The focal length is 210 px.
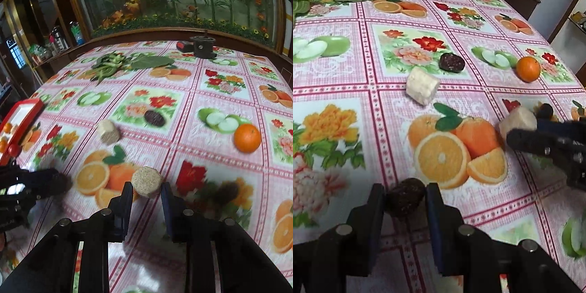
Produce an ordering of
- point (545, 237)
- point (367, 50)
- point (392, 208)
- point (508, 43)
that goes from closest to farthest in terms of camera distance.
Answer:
1. point (392, 208)
2. point (545, 237)
3. point (367, 50)
4. point (508, 43)

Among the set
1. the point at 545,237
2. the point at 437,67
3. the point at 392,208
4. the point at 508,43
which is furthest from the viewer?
the point at 508,43

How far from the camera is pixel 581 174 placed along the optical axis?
0.11 meters

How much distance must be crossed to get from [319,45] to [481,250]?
0.22 m

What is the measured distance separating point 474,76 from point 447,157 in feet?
0.38

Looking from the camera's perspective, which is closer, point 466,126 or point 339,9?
point 466,126

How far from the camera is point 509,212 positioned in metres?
0.16

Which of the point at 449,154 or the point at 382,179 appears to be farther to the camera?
the point at 449,154

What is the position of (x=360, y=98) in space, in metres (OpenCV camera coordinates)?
(-0.063, -0.039, 0.157)

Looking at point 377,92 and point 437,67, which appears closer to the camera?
point 377,92

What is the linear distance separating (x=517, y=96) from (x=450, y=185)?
15.4 cm

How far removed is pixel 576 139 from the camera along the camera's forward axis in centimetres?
16.0

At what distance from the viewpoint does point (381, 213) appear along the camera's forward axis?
99mm

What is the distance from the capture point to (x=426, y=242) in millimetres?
123

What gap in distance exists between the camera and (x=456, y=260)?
0.07 meters

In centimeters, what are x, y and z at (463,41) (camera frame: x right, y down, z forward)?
(3.8, -14.5, 26.9)

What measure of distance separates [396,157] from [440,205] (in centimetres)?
5.9

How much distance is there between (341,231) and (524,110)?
0.543ft

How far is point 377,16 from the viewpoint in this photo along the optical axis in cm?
23.2

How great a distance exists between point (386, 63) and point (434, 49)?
0.07 meters

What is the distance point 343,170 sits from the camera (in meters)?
0.12

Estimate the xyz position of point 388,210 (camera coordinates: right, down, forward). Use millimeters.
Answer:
(-29, 37, 116)

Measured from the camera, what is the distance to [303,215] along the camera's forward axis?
0.10m
